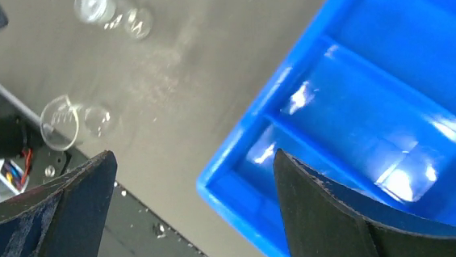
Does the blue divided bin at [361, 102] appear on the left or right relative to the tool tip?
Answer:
right
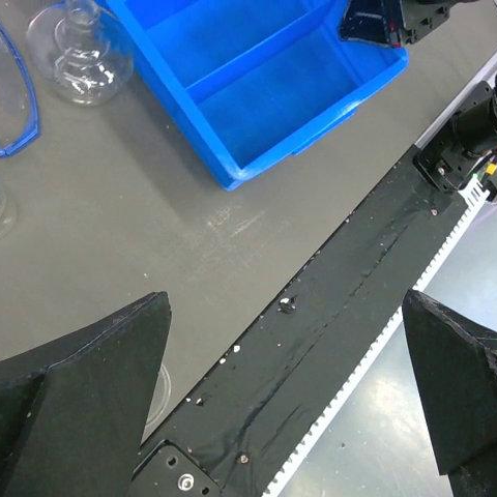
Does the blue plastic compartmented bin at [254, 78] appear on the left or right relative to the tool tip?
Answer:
left
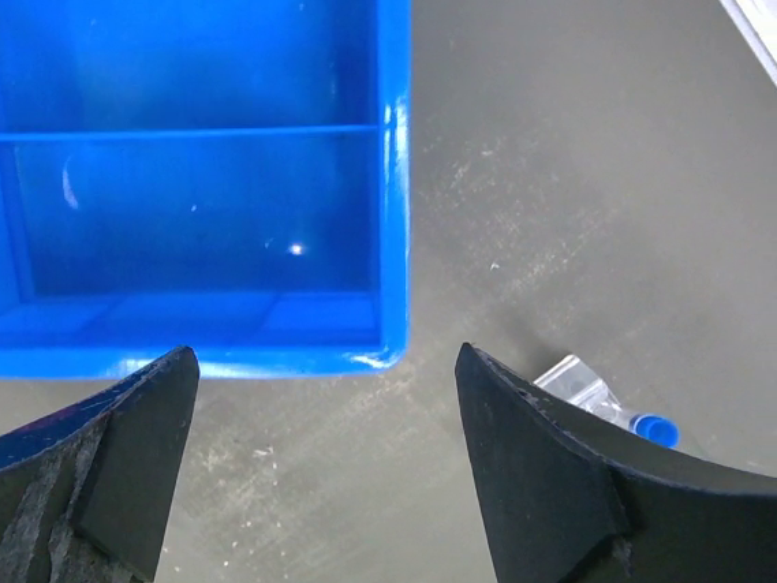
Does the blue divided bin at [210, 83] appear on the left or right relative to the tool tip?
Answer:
left
